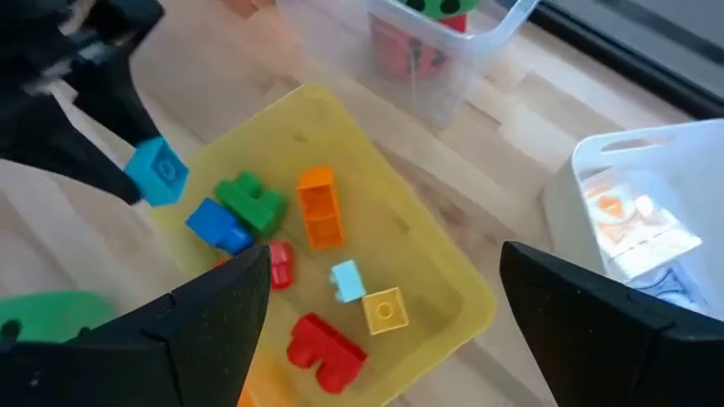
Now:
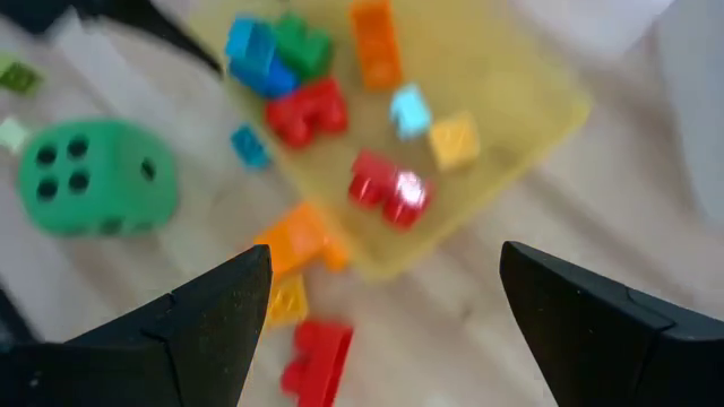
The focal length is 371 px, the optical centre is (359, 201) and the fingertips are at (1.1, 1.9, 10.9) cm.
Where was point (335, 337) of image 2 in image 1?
out of view
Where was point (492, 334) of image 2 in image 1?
out of view
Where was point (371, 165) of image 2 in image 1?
[308, 333]
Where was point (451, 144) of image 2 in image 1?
[382, 313]
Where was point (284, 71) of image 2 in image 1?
[237, 229]
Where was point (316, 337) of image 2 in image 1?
out of view
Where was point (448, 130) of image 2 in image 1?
[379, 303]
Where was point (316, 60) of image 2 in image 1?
[267, 223]
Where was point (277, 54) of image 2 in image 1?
[232, 215]
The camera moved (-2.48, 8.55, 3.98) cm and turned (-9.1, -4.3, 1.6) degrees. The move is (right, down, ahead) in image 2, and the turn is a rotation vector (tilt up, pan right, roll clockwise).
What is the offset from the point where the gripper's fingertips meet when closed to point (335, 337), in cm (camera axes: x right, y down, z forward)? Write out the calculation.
Same point in image 1: out of view, so can't triangulate
Estimated depth ~ 26.4 cm
Right of the camera = (x - centre x) * depth / focal length = (335 - 359) * 26.4 / 371 = -1.7 cm
Down from the camera = (y - centre y) * depth / focal length = (337 - 201) * 26.4 / 371 = 9.7 cm
Offset = (right, down, depth) - fingertips = (-1.7, 9.7, 26.4) - (1.1, 1.9, 10.9) = (-2.8, 7.8, 15.5) cm
If I closed now, would that point be between the fingertips? no
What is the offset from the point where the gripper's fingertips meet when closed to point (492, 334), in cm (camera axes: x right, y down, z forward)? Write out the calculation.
Same point in image 1: out of view, so can't triangulate
Estimated depth ~ 27.6 cm
Right of the camera = (x - centre x) * depth / focal length = (492 - 359) * 27.6 / 371 = 9.9 cm
Down from the camera = (y - centre y) * depth / focal length = (334 - 201) * 27.6 / 371 = 9.9 cm
Offset = (right, down, depth) - fingertips = (9.9, 9.9, 27.6) - (1.1, 1.9, 10.9) = (8.8, 8.0, 16.7) cm
If I closed now, would that point be between the fingertips? no
